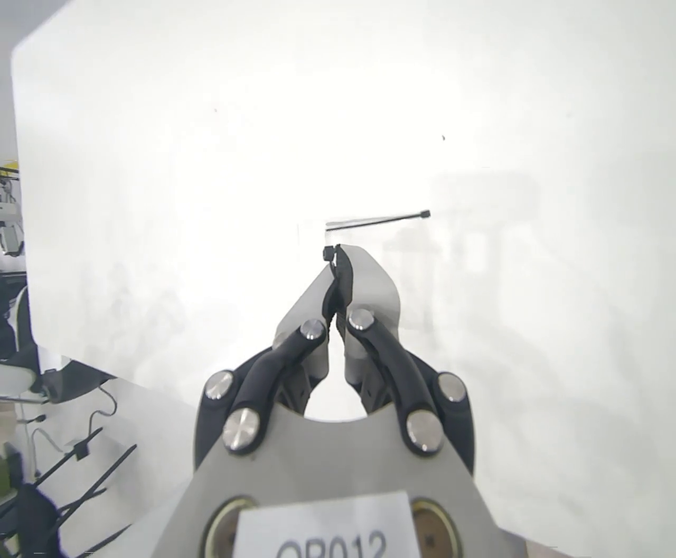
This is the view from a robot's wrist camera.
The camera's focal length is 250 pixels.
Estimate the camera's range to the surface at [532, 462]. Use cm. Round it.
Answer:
Roughly 17 centimeters from the viewpoint.
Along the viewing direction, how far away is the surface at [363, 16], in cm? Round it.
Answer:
Close to 20 centimeters.
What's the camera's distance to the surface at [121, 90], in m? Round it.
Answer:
Its depth is about 0.32 meters.
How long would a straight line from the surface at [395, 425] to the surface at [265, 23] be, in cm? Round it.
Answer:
The distance is about 34 centimeters.
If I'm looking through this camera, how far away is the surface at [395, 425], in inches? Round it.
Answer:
Its depth is about 3 inches.
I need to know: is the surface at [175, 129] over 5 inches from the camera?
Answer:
yes
